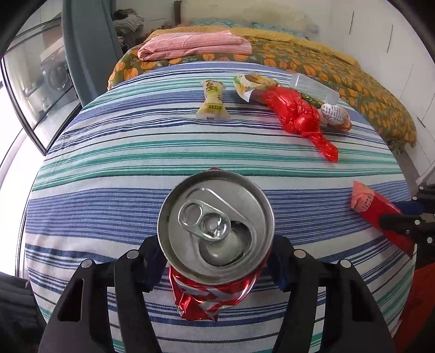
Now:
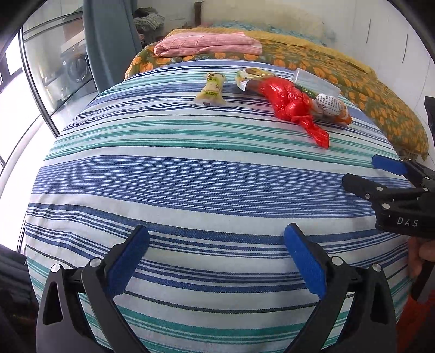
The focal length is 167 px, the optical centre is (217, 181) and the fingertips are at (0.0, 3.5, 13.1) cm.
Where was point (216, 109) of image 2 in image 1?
[220, 124]
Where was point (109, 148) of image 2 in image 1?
[107, 179]
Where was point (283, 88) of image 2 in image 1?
[293, 100]
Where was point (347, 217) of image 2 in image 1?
[361, 231]
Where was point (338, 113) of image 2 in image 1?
[342, 122]
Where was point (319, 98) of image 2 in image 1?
[325, 108]
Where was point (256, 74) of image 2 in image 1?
[259, 82]
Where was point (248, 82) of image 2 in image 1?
[252, 92]
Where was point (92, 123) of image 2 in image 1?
[80, 145]
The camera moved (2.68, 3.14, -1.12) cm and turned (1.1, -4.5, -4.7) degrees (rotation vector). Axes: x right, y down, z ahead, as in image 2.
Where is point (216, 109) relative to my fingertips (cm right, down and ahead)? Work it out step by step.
Same point in image 1: (220, 124)
Lens distortion: small
With the camera's turn undone = (220, 124) rotated by (-1.1, 4.5, 4.7) degrees = (238, 128)
Parallax in x = 238 − 216 = 22 px
Pixels from centre = 238 − 217 = 21 px
Depth = (focal length × move right − pixels from centre × move ahead) / parallax = (167 × 2.68 − 21 × (-1.12)) / 22 = (447.56 − (-23.52)) / 22 = 471.08 / 22 = 21.4 cm
Right of the camera ≈ -0.2 cm
Down from the camera ≈ -10.0 cm
Offset = (right, down, depth) − fingertips = (-0.2, -10.0, 21.4) − (0.0, 3.5, 13.1) = (-0.2, -13.5, 8.3) cm
Between the fingers? no
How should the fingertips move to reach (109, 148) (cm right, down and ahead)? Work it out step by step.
Same point in image 1: (107, 179)
Lens distortion: too large to triangulate
Depth by eye ≈ 16.8 cm
Right of the camera ≈ -13.0 cm
Down from the camera ≈ -4.0 cm
Offset = (right, down, depth) − fingertips = (-13.0, -4.0, 16.8) − (0.0, 3.5, 13.1) = (-13.0, -7.5, 3.7) cm
Between the fingers? no
